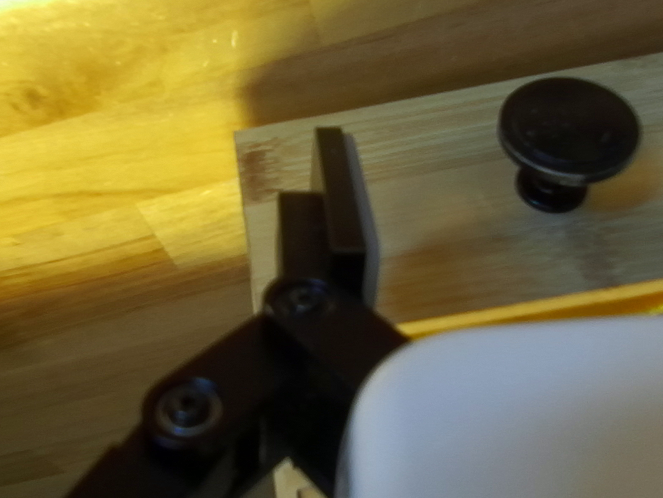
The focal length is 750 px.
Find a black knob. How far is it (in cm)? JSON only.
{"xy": [569, 123], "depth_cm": 16.8}
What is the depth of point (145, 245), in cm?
27.1
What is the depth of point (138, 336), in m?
0.323
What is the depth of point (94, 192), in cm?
24.4
